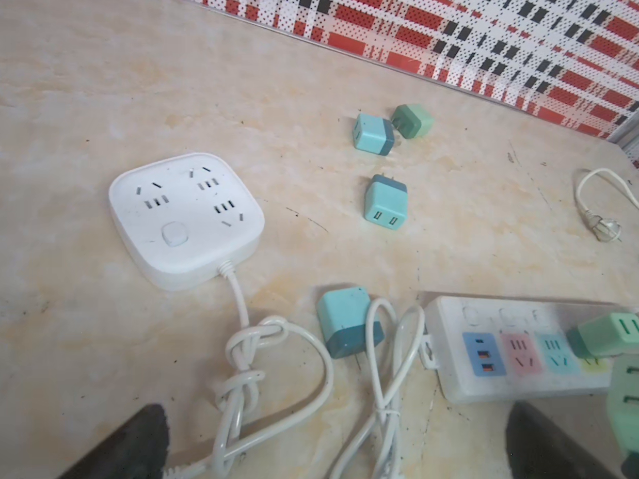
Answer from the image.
After a horizontal flip of the image, would the white power strip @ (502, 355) sit on the left side of the teal plug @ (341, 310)?
yes
If one arm comes in from the left edge of the photo and another from the right, which arm is nearer to the white power strip, left or right?
right
